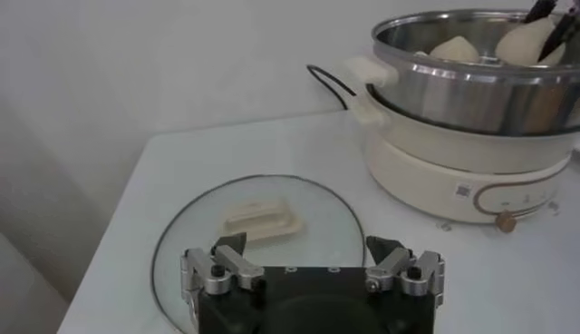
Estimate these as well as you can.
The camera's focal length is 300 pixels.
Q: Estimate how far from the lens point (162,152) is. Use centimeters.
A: 61.3 cm.
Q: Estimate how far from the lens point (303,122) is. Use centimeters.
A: 67.1 cm.
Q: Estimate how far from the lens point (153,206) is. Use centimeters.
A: 48.7 cm.
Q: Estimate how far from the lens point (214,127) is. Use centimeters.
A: 67.9 cm.
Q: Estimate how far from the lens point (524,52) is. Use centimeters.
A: 39.3 cm.
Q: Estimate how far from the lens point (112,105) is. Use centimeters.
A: 63.1 cm.
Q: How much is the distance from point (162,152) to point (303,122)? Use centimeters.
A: 30.6 cm.
